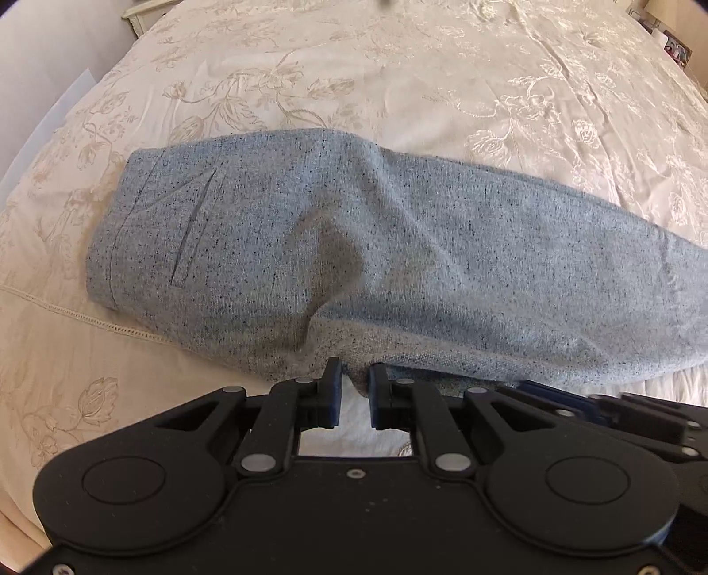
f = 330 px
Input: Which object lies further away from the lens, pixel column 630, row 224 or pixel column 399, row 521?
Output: Pixel column 630, row 224
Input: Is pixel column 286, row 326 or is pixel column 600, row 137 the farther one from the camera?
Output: Pixel column 600, row 137
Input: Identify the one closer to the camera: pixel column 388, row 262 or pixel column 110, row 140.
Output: Pixel column 388, row 262
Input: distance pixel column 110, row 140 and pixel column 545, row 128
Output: Roughly 0.542 meters
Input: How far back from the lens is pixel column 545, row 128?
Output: Roughly 0.316 meters
